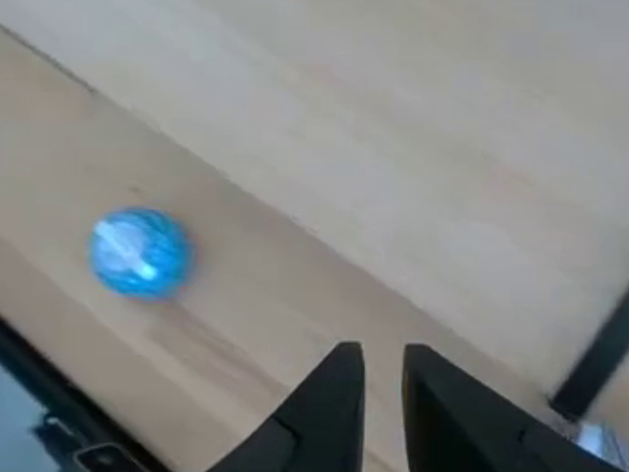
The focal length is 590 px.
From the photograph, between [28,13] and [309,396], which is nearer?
[309,396]

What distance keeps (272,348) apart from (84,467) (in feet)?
0.445

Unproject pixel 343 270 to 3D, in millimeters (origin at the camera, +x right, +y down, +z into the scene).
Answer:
(19, 23, 390)

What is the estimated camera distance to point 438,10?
1.331ft

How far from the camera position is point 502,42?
1.273ft

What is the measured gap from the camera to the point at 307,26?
0.434 m

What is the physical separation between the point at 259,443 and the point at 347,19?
15.78 inches

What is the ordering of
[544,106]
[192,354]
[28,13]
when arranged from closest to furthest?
1. [544,106]
2. [192,354]
3. [28,13]

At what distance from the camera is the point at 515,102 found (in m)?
0.378

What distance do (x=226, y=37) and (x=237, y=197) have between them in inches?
4.92

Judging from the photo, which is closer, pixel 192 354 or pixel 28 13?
pixel 192 354

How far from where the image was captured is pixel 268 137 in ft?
1.395

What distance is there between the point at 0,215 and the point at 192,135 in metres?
0.178

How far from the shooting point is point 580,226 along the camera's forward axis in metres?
0.351

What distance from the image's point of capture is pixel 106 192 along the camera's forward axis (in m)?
0.458

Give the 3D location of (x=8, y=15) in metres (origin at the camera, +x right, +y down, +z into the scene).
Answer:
(-0.262, -0.188, 0.523)

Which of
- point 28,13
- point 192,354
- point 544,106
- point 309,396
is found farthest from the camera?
point 28,13

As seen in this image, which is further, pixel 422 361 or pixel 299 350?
pixel 299 350

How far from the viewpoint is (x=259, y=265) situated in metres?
0.408

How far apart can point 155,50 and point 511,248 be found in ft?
1.006

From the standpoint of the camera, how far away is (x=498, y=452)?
64 mm

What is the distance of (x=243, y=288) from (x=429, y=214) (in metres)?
0.136

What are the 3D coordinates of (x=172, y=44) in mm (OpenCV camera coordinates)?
(-109, -146, 466)
